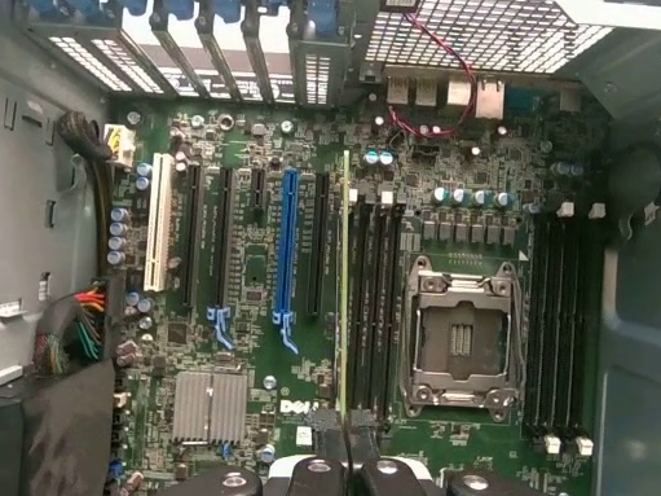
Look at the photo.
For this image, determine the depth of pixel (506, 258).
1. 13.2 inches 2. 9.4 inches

1.

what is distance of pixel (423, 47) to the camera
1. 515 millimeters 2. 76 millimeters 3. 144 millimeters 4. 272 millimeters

4.

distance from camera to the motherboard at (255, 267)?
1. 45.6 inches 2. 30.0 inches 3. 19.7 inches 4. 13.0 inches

4.

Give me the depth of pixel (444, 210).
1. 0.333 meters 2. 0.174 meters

1.

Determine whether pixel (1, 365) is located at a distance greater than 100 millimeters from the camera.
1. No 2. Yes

2.

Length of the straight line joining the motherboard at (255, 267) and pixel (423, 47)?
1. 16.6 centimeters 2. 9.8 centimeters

1.

